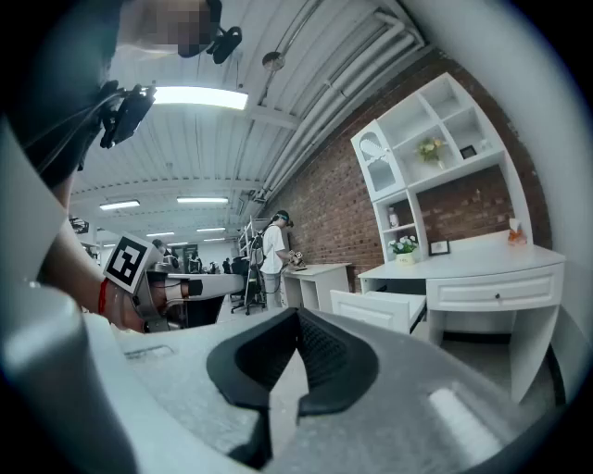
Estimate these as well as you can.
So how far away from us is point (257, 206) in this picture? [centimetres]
approximately 405.3 centimetres

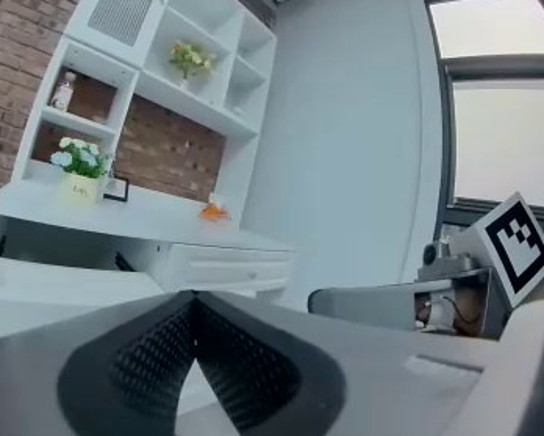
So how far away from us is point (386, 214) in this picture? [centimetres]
approximately 117.9 centimetres

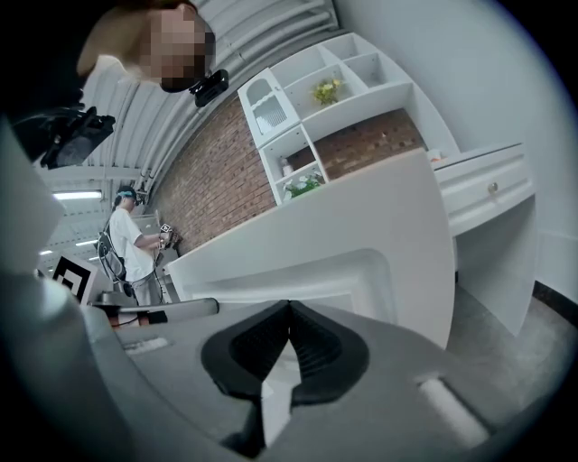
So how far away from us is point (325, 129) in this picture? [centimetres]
approximately 72.5 centimetres

